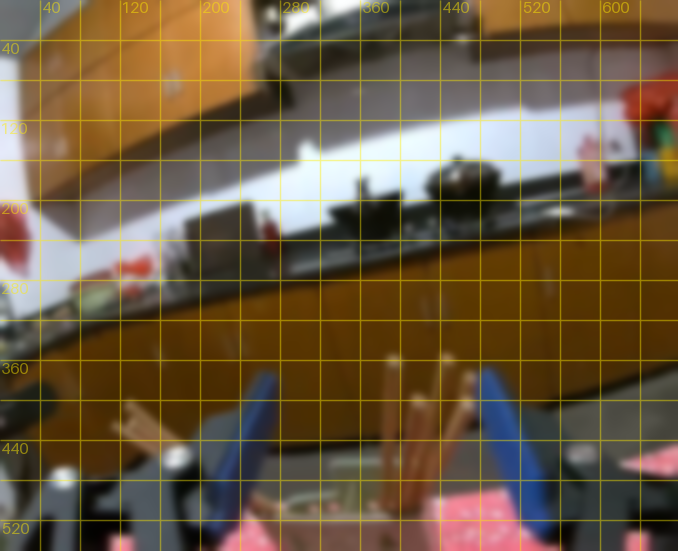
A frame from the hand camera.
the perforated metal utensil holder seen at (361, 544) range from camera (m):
0.26
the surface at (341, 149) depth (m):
1.91
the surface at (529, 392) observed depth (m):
1.40
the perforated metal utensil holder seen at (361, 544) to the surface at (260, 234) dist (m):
1.88
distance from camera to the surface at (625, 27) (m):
1.23
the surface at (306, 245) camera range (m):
2.02
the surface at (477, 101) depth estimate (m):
1.73
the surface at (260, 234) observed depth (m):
2.05
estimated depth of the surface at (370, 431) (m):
1.56
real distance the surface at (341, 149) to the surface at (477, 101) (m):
0.69
